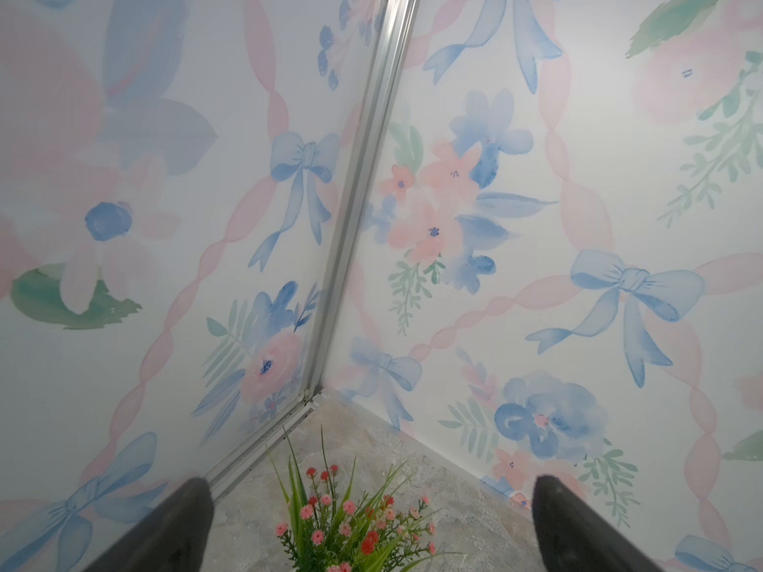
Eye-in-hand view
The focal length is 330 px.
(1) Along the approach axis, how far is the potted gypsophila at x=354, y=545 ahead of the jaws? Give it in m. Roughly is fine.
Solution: Roughly 0.09m ahead of the tips.
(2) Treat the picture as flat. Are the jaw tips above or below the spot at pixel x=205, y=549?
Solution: In the picture, the jaw tips are above the spot at pixel x=205, y=549.
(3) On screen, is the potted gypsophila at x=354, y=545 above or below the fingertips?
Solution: In the picture, the potted gypsophila at x=354, y=545 is below the fingertips.
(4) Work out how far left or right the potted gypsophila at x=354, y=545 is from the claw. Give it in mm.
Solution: 15mm left or so.
